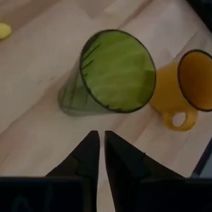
Which way is the amber mug located at <193, 82>, left or right of the gripper jaws?
=> From the hand's current position, the amber mug located at <193, 82> is to the right.
How far is the green tumbler located at <108, 74> from where the fingertips are?
=> The distance separating the green tumbler located at <108, 74> from the fingertips is 0.174 m.
In this picture, how far from the camera is the amber mug located at <193, 82>?
=> The distance between the lens and the amber mug located at <193, 82> is 0.379 m.
